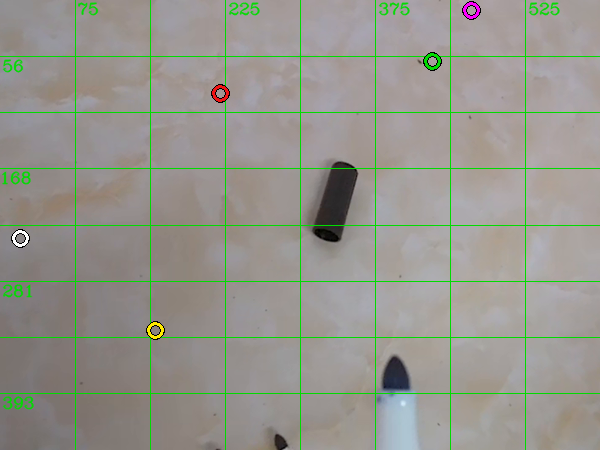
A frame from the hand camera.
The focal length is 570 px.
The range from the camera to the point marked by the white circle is 267 millimetres.
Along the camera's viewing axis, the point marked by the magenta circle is 330 millimetres out.
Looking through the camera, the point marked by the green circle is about 316 millimetres away.
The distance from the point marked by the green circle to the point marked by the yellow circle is 194 millimetres.
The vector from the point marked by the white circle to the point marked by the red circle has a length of 108 millimetres.
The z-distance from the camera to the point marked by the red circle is 299 millimetres.
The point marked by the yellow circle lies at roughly 256 millimetres from the camera.
